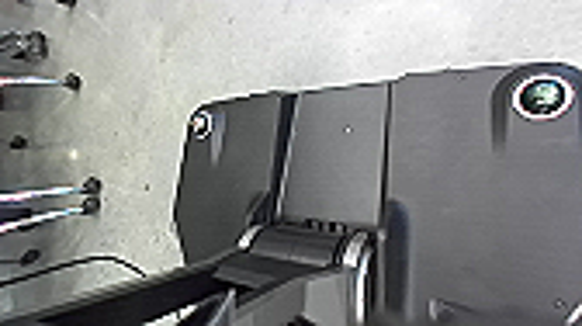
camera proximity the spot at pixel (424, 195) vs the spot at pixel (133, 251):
the spot at pixel (424, 195)
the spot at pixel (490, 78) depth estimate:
407mm
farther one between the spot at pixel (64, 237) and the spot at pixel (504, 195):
the spot at pixel (64, 237)
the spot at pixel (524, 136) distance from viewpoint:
377mm
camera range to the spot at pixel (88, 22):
1462mm
